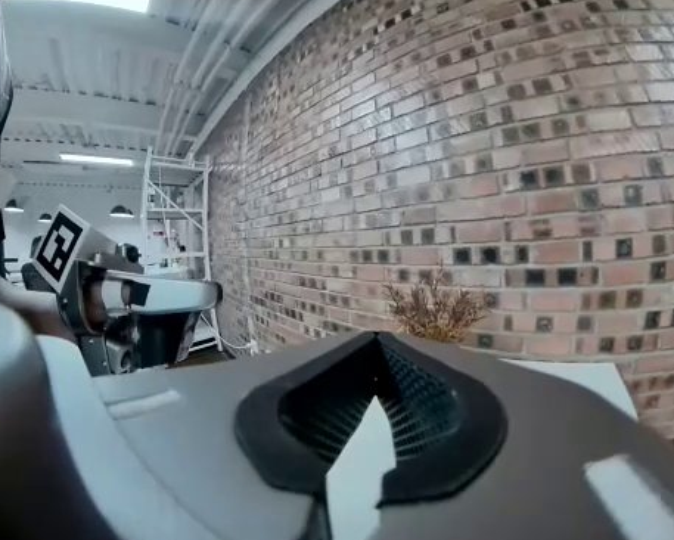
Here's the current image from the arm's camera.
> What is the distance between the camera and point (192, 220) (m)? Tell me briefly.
Point (192, 220) has a depth from the camera of 2.215 meters.
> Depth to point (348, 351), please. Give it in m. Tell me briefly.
Point (348, 351) lies at roughly 0.096 meters from the camera.
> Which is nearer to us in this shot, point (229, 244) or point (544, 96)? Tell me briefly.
Comparing point (229, 244) with point (544, 96), the nearer to the camera is point (544, 96).
